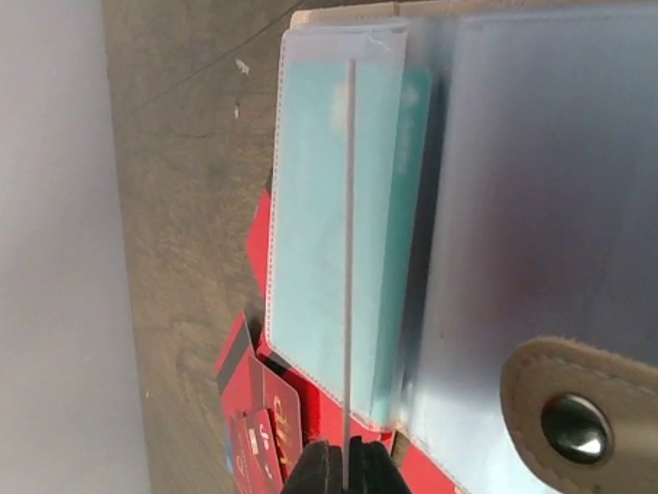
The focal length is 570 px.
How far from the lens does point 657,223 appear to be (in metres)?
0.077

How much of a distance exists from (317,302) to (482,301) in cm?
5.8

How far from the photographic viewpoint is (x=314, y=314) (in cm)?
15.8

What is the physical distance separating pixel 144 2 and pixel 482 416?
0.375 metres

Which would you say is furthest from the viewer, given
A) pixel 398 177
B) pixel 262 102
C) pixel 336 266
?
pixel 262 102

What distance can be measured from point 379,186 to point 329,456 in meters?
0.063

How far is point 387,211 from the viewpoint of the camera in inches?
4.99

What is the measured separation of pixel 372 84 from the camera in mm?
127

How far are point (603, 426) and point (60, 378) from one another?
0.671 metres

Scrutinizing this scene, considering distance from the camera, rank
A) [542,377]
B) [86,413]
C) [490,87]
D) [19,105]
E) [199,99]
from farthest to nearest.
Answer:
[86,413] > [19,105] > [199,99] > [490,87] > [542,377]

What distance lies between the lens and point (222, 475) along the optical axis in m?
0.335

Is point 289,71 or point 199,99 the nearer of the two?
point 289,71

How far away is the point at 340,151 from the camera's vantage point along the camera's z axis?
0.456ft

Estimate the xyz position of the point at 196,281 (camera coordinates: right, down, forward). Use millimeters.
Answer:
(-79, 21, 341)

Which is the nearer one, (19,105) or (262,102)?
(262,102)

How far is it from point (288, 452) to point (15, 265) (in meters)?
0.509

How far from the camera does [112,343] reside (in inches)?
25.82

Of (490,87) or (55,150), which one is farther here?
(55,150)

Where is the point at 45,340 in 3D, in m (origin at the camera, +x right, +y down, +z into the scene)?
(-0.314, 0.104, 0.624)

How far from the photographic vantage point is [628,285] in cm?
8.1

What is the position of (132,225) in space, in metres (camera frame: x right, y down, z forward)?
(-0.183, -0.019, 0.531)

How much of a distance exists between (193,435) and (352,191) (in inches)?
12.54

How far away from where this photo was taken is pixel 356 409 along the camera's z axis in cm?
14.2
